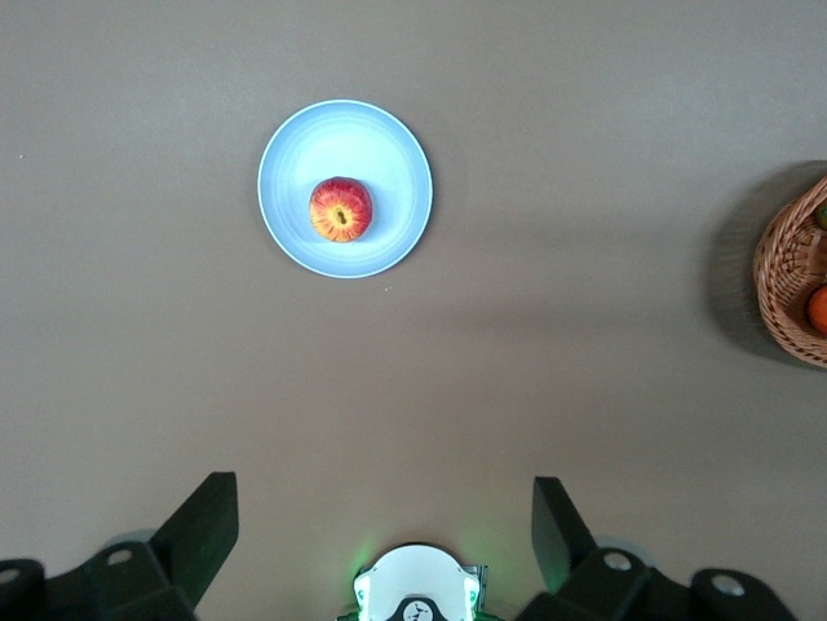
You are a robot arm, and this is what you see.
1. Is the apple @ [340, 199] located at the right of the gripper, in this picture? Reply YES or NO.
NO
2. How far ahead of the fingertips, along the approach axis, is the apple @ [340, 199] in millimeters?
385
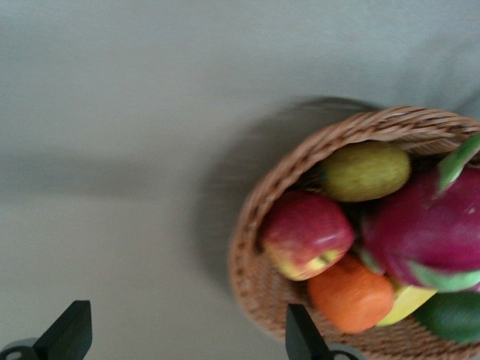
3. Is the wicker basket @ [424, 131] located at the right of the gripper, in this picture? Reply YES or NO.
YES
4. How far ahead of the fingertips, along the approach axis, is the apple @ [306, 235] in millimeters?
88
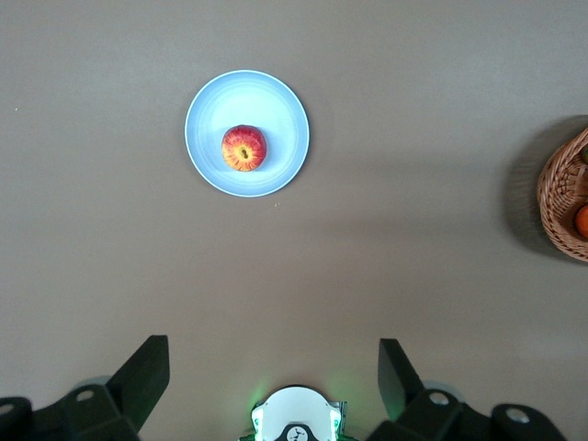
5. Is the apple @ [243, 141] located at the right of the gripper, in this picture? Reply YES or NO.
NO
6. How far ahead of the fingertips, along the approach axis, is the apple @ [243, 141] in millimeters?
385
